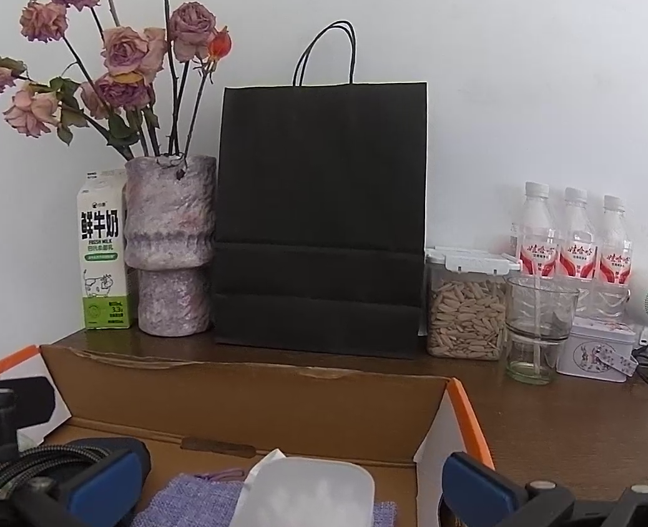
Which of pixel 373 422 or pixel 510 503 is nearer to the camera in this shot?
pixel 510 503

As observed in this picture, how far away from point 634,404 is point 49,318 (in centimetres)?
92.2

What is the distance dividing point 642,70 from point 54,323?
1091 millimetres

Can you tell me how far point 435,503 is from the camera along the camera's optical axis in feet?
0.746

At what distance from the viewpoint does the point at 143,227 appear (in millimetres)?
569

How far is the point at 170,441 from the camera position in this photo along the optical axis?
0.322 m

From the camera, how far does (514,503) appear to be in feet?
0.274

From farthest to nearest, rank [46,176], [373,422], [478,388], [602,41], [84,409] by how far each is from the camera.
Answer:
[46,176]
[602,41]
[478,388]
[84,409]
[373,422]

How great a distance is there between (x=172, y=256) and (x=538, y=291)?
0.447 meters

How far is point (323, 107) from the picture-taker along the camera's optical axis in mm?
541

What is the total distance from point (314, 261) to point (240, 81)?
30.8 cm

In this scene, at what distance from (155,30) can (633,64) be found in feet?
2.195

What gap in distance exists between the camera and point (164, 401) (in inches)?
12.64

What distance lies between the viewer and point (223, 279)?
0.571 metres

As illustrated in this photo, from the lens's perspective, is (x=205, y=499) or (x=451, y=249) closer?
(x=205, y=499)

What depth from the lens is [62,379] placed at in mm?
330

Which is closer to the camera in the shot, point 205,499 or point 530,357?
point 205,499

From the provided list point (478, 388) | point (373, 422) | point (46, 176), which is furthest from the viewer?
point (46, 176)

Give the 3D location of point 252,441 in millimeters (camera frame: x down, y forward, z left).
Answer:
(128, 316, 51)

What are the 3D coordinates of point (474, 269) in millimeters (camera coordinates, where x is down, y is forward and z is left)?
(3, 519, -173)

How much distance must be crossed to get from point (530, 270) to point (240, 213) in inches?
14.47

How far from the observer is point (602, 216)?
1.897ft

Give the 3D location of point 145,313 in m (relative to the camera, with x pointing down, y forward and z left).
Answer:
(0.065, 0.609, 0.247)
